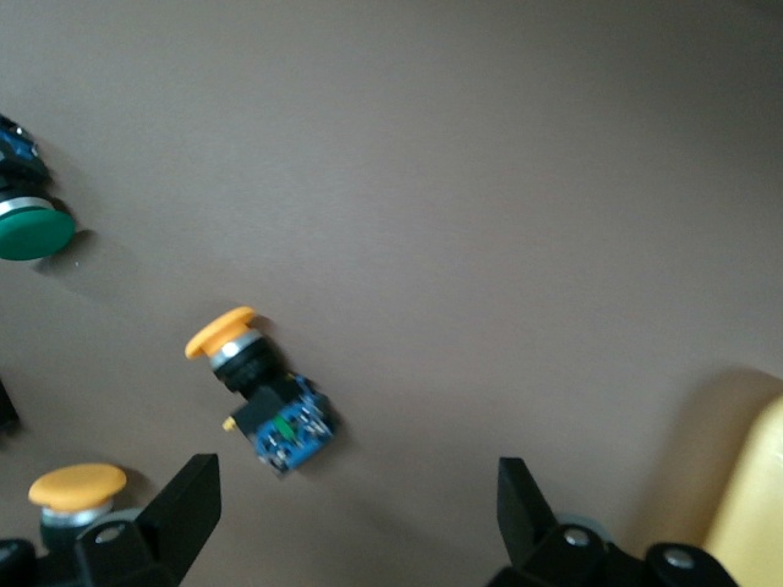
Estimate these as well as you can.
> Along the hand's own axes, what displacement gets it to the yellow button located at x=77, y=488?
13.6 centimetres to the left, 3.6 centimetres down and 5.1 centimetres forward.
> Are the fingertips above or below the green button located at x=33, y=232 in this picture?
Below.
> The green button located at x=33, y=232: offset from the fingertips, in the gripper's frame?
16.8 centimetres to the left, 8.2 centimetres up and 8.1 centimetres forward.
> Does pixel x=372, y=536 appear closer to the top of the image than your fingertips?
No.
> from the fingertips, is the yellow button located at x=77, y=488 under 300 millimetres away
Yes.
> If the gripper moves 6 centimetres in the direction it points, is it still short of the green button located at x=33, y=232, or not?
Yes.
